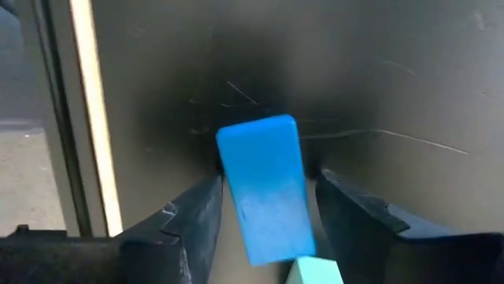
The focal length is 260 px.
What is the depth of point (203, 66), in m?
0.10
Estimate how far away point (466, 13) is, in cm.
9.6
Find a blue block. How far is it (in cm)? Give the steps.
Position in the image: (261, 188)
Edge pixels: (232, 199), (305, 183)
Span in pixels = sqrt((305 - 232)^2 + (199 - 183)^2) = 75 px
Physical span ≈ 2.9 cm
Distance from the camera = focal length * physical span / span in pixels = 260 * 2.9 / 75 = 10.1 cm
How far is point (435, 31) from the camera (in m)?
0.10
